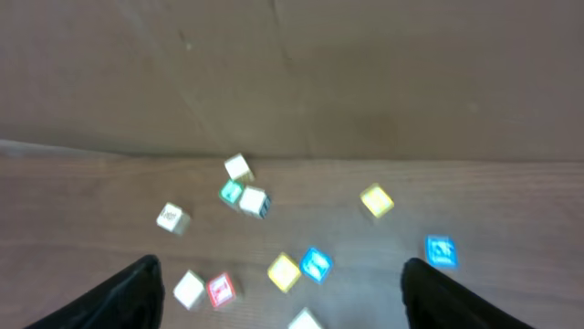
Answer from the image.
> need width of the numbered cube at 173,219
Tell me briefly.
Maybe 41 millimeters.
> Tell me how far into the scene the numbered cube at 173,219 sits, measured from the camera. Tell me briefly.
Around 418 millimeters.
